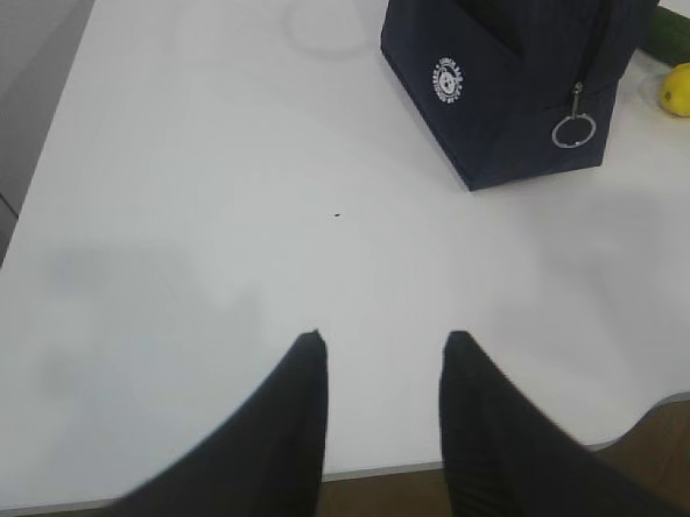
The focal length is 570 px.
1. Measure how far the bag seen at column 508, row 54 is from the gripper's fingertips. Use centimetres. Digits only.
30.9
2. does the gripper's pointing line pass within 3 cm of the white round logo
Write 1 for yes and 0 for no.
0
3. How far back from the lens is the white round logo? Use centimetres. Digits only.
45.0
